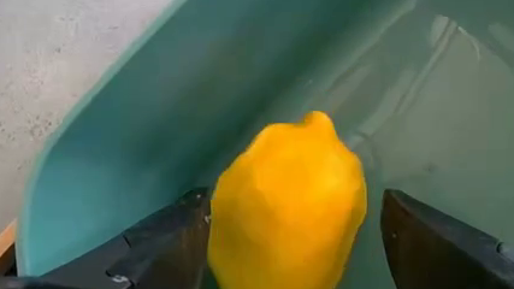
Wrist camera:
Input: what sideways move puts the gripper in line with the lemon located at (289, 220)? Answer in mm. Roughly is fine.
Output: Left: 2 mm
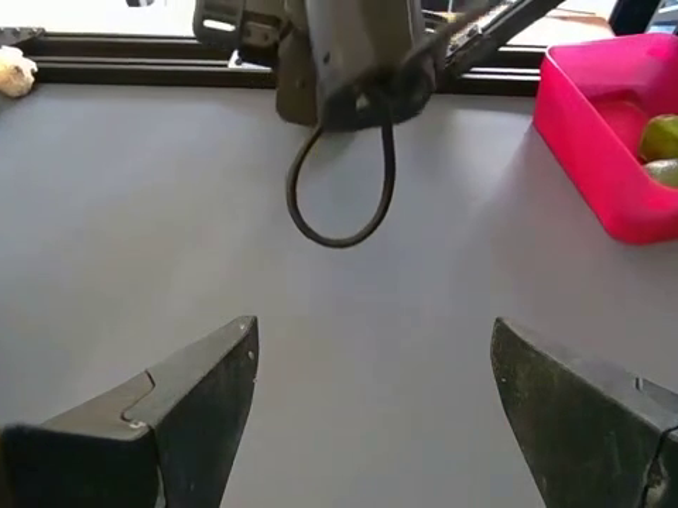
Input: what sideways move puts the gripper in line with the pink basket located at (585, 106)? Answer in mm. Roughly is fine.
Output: Right: 177 mm
